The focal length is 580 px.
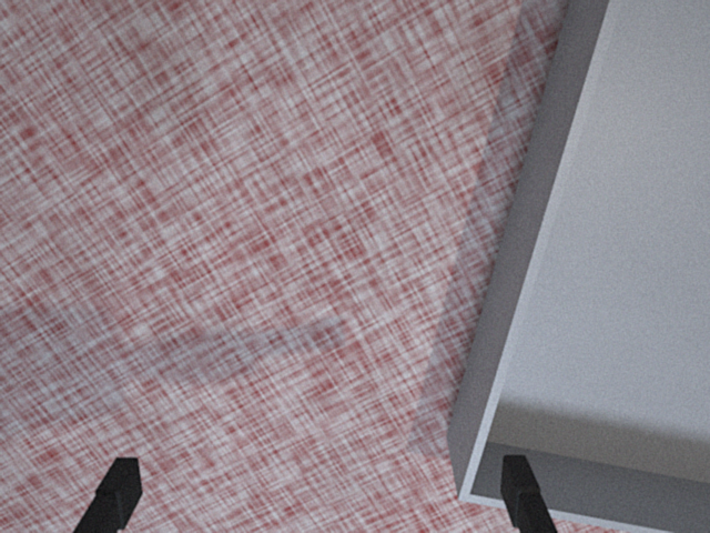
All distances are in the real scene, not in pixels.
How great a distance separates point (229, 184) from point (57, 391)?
5.73 inches

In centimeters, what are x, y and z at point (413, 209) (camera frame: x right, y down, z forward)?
(2.6, -2.6, 26.4)

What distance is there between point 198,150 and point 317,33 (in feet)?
0.239

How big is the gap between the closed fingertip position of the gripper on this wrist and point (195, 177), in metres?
0.153

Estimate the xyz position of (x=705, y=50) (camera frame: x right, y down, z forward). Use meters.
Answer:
(0.142, -0.088, 0.236)

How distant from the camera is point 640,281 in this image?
26.8cm

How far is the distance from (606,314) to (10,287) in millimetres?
287

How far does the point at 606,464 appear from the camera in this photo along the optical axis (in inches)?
11.72

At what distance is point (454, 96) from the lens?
0.248 m

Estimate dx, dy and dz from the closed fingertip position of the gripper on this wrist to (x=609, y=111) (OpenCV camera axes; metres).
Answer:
(0.117, -0.125, 0.078)

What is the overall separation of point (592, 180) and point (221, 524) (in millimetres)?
264

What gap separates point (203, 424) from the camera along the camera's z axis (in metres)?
0.304

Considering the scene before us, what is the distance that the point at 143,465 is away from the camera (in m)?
0.314

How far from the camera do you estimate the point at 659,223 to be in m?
0.259

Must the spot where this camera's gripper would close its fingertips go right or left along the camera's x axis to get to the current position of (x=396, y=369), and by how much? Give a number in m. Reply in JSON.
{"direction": "right", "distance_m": 0.030}

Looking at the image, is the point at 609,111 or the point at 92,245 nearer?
the point at 609,111

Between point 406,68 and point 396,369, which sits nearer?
point 406,68

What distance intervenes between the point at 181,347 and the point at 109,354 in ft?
0.124

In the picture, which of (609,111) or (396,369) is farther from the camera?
(396,369)

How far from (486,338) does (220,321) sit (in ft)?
0.419

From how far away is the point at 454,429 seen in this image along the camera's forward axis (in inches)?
11.32

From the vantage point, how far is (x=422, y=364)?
0.947ft

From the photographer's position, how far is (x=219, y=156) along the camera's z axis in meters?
0.260

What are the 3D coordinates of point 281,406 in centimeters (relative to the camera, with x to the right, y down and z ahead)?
(-3.8, 7.2, 29.9)
